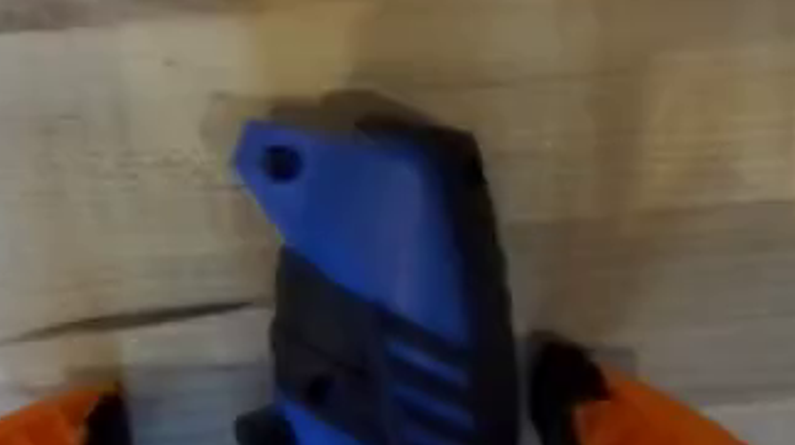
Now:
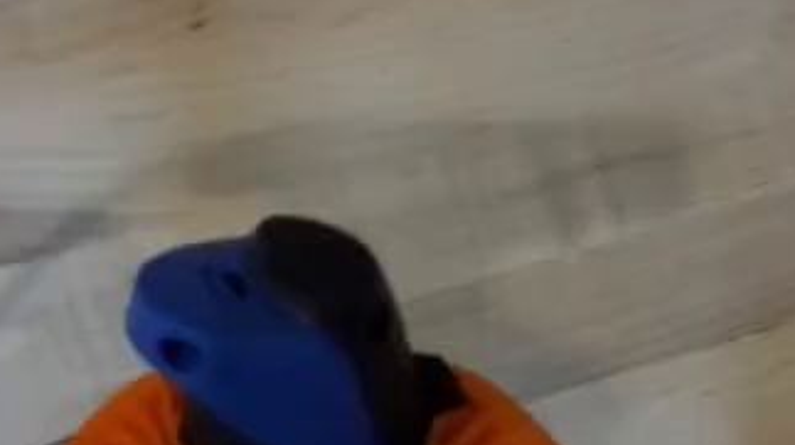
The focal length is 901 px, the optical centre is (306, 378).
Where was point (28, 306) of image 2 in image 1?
[54, 100]
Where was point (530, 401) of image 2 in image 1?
[785, 398]
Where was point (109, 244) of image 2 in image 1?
[200, 21]
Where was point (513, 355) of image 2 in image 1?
[785, 325]
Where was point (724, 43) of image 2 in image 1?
out of view
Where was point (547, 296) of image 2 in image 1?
out of view
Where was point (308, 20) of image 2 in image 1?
out of view
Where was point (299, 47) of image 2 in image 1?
out of view
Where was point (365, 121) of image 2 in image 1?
out of view
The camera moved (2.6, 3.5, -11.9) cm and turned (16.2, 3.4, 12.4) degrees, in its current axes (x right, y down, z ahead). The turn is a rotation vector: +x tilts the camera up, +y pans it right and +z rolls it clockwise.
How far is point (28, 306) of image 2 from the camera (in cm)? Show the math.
Same point in image 1: (54, 100)
Lens distortion: small
Corrected for the turn = (54, 100) rotated by (-16.2, -3.4, -12.4) degrees = (-20, 423)
Parallax in y = 423 - 306 = 117 px
Pixels from centre = 423 - 378 = 45 px
Depth = (focal length * move down - pixels from centre * move ahead) / parallax = (901 * 3.5 - 45 * (-11.9)) / 117 = (3153.5 - (-535.5)) / 117 = 3689 / 117 = 31.5 cm
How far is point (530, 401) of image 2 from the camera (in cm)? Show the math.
Same point in image 1: (785, 398)
Lens distortion: small
Corrected for the turn = (785, 398) rotated by (-16.2, -3.4, -12.4) degrees = (753, 554)
Parallax in x = 753 - 530 = 223 px
Pixels from centre = 753 - 306 = 447 px
Depth = (focal length * move right - pixels from centre * move ahead) / parallax = (901 * 2.6 - 447 * (-11.9)) / 223 = (2342.6 - (-5319.3)) / 223 = 7661.9 / 223 = 34.4 cm
